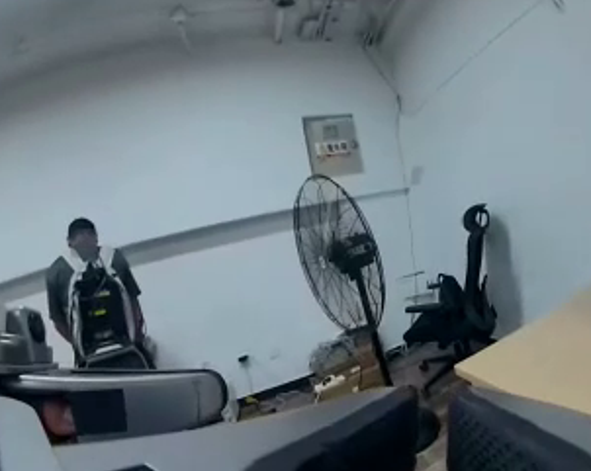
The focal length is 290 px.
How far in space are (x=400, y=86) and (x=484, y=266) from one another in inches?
73.15

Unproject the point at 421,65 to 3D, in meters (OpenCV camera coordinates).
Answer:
(0.935, -1.457, 2.162)

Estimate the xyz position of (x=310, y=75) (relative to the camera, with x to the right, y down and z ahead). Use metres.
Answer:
(0.049, -1.485, 2.709)

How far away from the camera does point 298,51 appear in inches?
107.09

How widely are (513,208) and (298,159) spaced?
1.800 metres

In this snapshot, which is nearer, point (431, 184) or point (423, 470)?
point (423, 470)

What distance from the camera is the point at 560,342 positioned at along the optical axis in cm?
46.3

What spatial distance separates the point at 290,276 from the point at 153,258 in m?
1.120

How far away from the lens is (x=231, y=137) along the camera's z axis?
2.620m

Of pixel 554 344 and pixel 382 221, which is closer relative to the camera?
pixel 554 344

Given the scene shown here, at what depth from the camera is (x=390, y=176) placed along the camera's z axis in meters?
2.688

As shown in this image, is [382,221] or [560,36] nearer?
[560,36]

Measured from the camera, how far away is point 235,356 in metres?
2.546

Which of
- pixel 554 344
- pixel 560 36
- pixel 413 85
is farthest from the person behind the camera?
pixel 413 85

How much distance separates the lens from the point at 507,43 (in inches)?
50.14

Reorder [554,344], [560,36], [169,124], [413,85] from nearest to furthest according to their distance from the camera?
[554,344] → [560,36] → [413,85] → [169,124]

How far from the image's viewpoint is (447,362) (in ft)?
5.890

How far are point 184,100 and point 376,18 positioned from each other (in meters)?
1.880

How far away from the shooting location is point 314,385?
2222 millimetres

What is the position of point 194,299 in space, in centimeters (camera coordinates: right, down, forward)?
(-82.8, 50.5, 256.2)

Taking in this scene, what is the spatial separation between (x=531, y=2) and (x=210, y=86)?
2502 mm

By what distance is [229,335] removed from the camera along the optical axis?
2.556 m

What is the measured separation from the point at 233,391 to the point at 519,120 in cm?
294.0
